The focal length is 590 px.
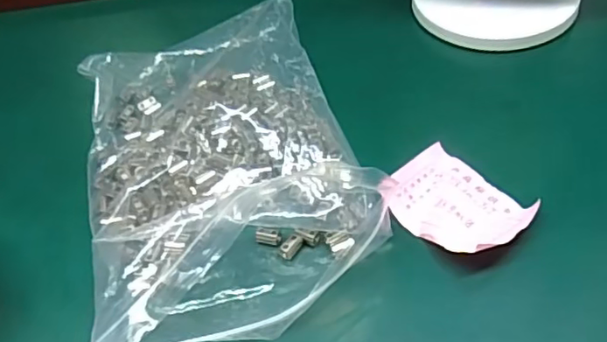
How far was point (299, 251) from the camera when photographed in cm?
36.4

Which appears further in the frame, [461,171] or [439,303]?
[461,171]

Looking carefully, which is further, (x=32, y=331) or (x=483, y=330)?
(x=32, y=331)

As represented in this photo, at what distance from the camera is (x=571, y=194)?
0.376m

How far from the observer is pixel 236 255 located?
36.4 centimetres

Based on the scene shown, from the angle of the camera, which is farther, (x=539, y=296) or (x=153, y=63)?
(x=153, y=63)

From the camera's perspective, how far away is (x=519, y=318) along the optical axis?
0.320 metres

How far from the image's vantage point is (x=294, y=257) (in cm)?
36.2

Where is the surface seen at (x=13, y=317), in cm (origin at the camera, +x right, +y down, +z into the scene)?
(-17.3, 8.8, 35.5)

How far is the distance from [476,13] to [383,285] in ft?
0.890

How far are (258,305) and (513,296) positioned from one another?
145mm

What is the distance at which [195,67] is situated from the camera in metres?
0.488

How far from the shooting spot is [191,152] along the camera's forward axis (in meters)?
0.408

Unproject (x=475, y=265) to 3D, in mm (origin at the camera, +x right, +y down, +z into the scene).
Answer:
(101, 56, 343)

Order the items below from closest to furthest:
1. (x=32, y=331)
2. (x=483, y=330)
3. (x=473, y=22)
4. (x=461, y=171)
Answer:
(x=483, y=330), (x=32, y=331), (x=461, y=171), (x=473, y=22)

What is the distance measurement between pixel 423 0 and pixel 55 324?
384 millimetres

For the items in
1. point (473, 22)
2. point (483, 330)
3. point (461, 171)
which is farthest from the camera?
point (473, 22)

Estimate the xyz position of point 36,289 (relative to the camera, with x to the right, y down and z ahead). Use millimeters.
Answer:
(-165, 73, 366)

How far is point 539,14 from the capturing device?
476 mm

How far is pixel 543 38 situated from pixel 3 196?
430 mm

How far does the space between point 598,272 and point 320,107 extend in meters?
0.214

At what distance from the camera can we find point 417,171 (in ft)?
1.283
